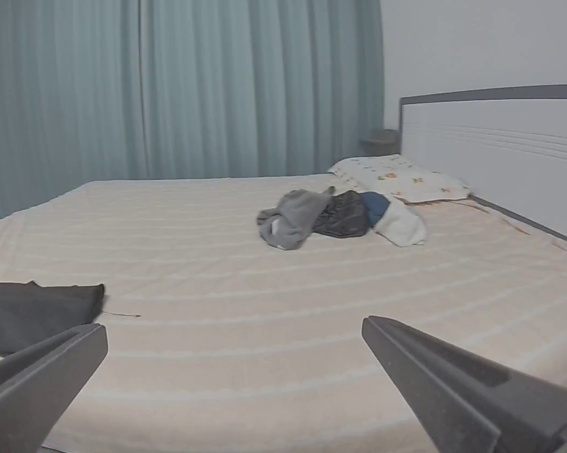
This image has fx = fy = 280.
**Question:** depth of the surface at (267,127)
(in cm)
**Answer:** 181.8 cm

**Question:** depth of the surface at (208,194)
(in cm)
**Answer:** 126.0 cm

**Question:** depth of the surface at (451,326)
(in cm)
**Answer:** 45.9 cm

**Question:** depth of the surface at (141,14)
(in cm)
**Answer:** 141.6 cm

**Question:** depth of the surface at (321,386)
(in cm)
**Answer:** 36.0 cm

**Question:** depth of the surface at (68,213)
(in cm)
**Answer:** 95.2 cm

